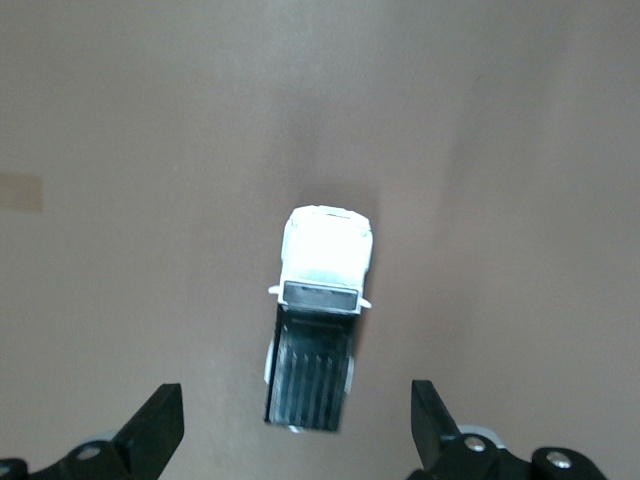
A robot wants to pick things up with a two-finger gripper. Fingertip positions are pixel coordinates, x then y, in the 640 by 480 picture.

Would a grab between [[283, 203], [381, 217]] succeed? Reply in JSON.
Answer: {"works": false, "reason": "off_balance"}

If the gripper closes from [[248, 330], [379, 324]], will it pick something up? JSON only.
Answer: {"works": true}

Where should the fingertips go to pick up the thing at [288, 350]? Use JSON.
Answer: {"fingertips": [[262, 302], [372, 316]]}

